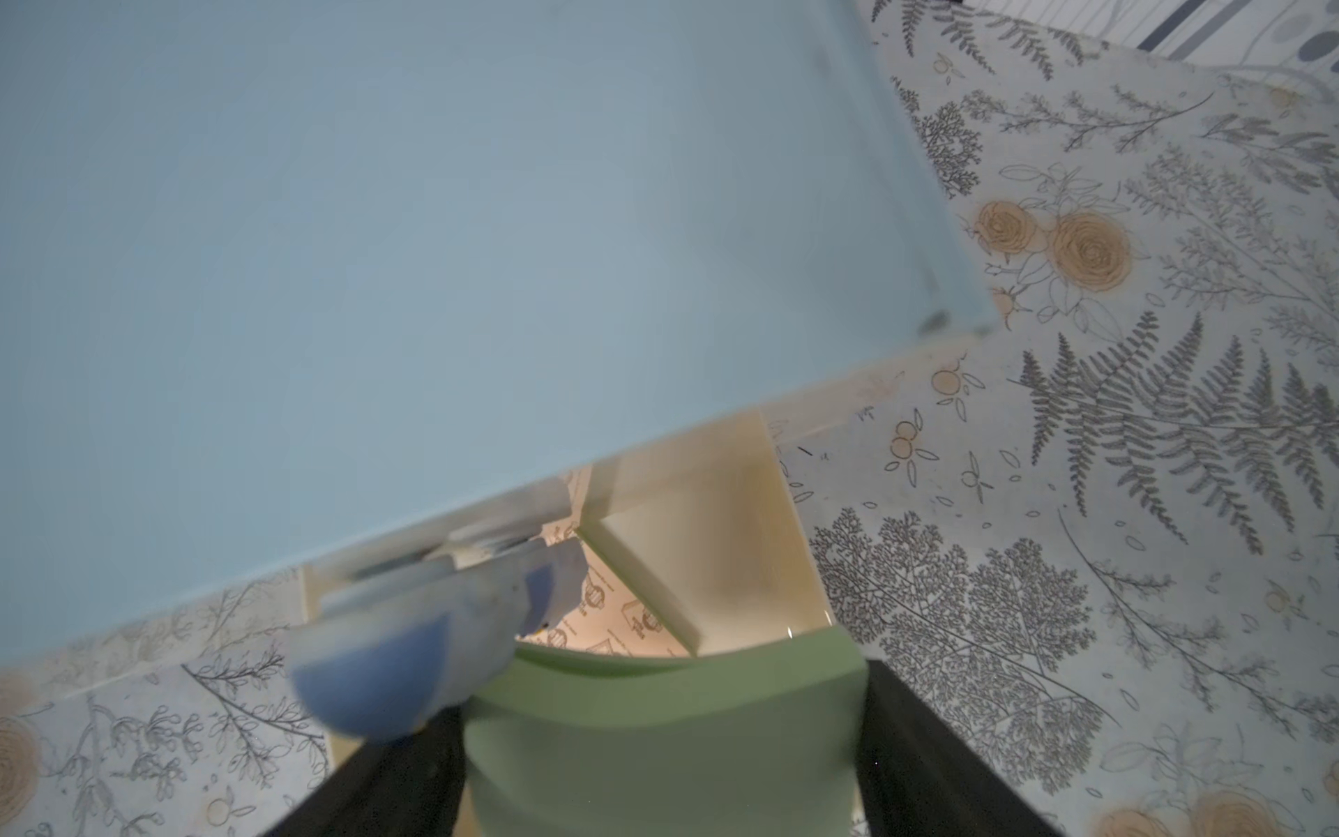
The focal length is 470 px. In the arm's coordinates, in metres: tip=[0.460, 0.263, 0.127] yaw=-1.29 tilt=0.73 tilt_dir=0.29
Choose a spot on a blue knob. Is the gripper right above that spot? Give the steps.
Blue knob: pixel (406, 651)
Spot straight below the gripper: (666, 622)
Error right in the picture: about -0.032 m
Error up in the picture: about 0.012 m (as if seen from straight overhead; perspective puts the point's pixel below the landing spot)
Picture right, in the arm's axes = (cos(yaw), sin(yaw)) = (cos(-1.29), sin(-1.29)) = (0.277, -0.961)
Picture up, in the arm's axes = (-sin(yaw), cos(yaw)) = (0.961, 0.277)
Move = error right * picture right + error up * picture up = -0.032 * (0.277, -0.961) + 0.012 * (0.961, 0.277) = (0.003, 0.034) m
Target = tip + move = (0.460, 0.263) + (0.003, 0.034) = (0.463, 0.297) m
Distance to move = sqrt(0.003^2 + 0.034^2) = 0.034 m
Lined up (within 0.02 m)? 0.034 >= 0.02, so no
